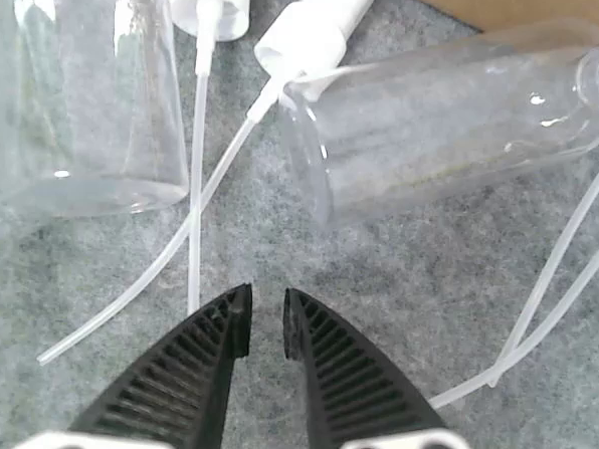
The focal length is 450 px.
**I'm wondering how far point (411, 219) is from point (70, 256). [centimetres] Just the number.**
12.2

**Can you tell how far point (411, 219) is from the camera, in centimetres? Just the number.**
16.9

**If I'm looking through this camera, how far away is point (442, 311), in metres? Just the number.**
0.166

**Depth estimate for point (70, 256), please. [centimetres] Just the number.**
15.7

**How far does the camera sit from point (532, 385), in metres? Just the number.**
0.166

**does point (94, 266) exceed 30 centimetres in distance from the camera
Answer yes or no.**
no

